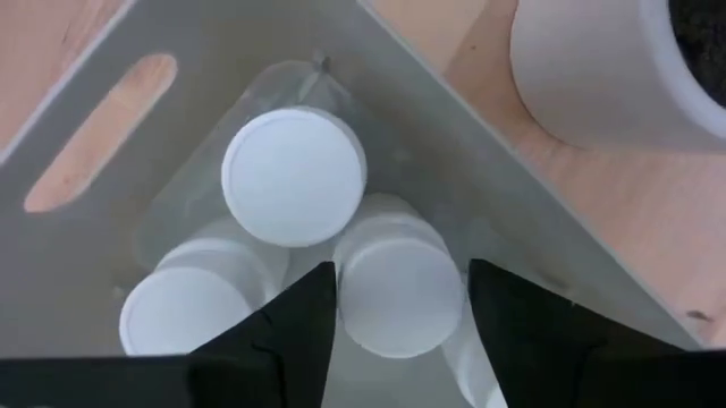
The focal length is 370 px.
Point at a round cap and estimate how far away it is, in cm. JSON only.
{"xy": [293, 164], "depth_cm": 9.2}
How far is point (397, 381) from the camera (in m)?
0.184
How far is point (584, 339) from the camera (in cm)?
6.0
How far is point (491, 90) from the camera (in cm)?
16.5
